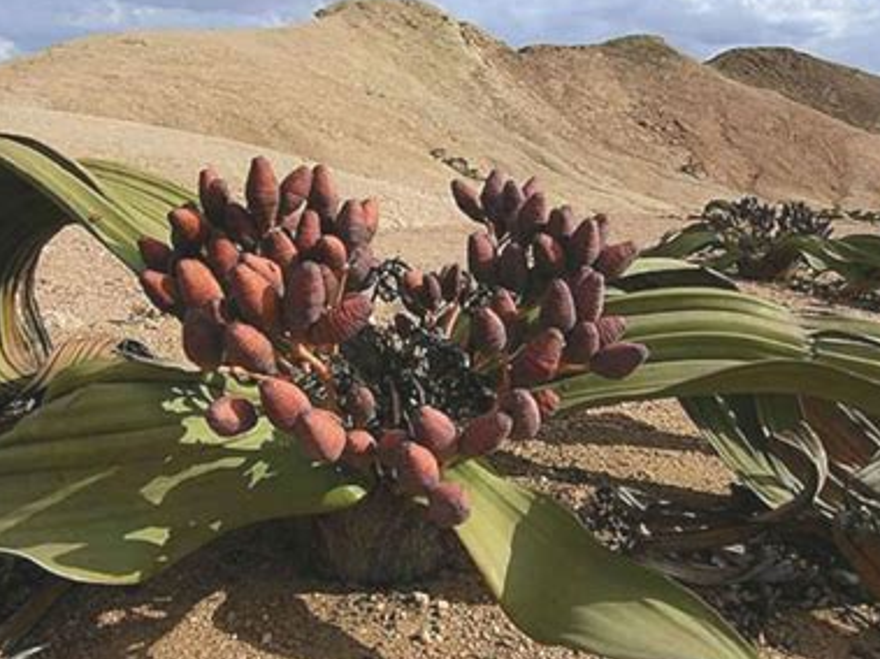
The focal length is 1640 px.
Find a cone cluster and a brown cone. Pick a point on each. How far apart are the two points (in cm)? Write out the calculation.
Cone cluster: pixel (402, 367), depth ~ 129.6 cm
Brown cone: pixel (261, 193), depth ~ 130.8 cm
Gap across the image ~ 17.8 cm
Depth gap = 130.8 - 129.6 = 1.2 cm
Distance = sqrt(gap across the image**2 + depth gap**2) = sqrt(17.8**2 + 1.2**2) = 17.8 cm
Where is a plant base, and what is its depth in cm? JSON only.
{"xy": [381, 541], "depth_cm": 135.6}
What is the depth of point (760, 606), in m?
1.377
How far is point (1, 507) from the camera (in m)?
1.246
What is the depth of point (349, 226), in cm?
131.2
